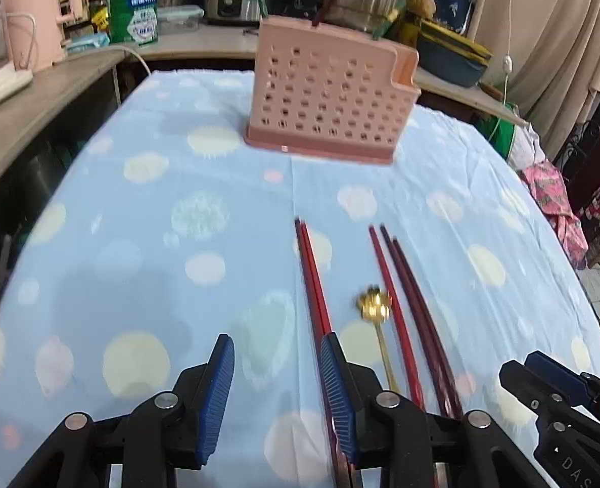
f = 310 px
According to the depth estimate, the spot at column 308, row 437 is 16.1 centimeters from the camera.
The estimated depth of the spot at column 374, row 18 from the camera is 69.5 centimeters.
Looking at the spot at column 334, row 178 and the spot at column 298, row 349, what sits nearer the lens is the spot at column 298, row 349.
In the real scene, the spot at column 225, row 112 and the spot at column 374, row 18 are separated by 64.2 centimeters, point to point.
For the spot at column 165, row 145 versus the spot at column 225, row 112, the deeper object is the spot at column 225, row 112.
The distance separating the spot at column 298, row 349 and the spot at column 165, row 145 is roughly 26.0 centimeters.
